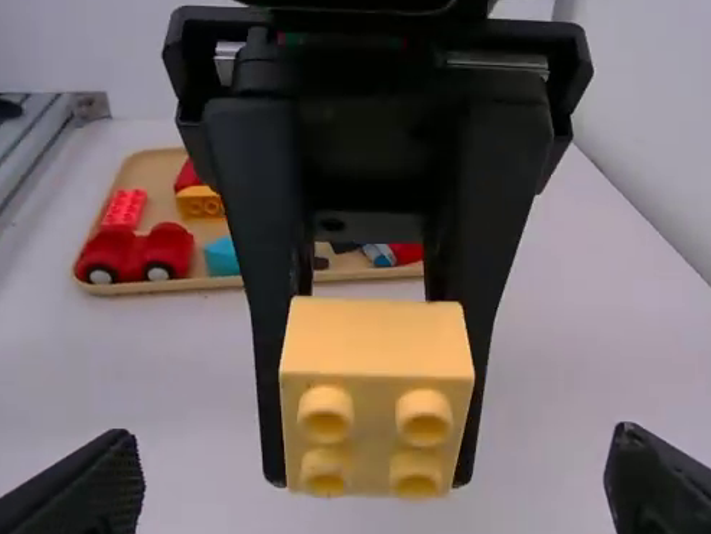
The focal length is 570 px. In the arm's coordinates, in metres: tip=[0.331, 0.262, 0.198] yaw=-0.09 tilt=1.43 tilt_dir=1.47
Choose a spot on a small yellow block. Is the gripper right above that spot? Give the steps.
Small yellow block: at (377, 347)
Going straight down, the gripper lands at: (372, 458)
Offset right in the picture ≈ 0.001 m
Offset up in the picture ≈ 0.012 m
Picture right, in the arm's axes = (cos(yaw), sin(yaw)) = (cos(-0.09), sin(-0.09)) = (0.996, -0.090)
Picture up, in the arm's axes = (-sin(yaw), cos(yaw)) = (0.090, 0.996)
Move = offset right * picture right + offset up * picture up = 0.001 * (0.996, -0.090) + 0.012 * (0.090, 0.996) = (0.002, 0.012) m
New position = tip + move = (0.331, 0.262) + (0.002, 0.012) = (0.333, 0.274) m
Distance to move = sqrt(0.002^2 + 0.012^2) = 0.012 m
Lined up (within 0.02 m)? 0.012 < 0.02, so yes
